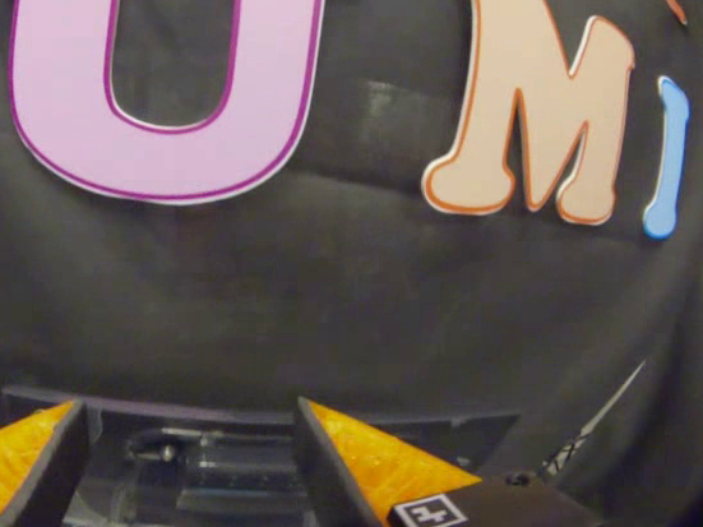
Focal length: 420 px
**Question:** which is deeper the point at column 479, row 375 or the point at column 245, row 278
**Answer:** point at column 479, row 375

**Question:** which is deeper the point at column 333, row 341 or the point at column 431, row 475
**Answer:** point at column 333, row 341

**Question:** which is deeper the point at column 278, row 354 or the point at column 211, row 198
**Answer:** point at column 278, row 354

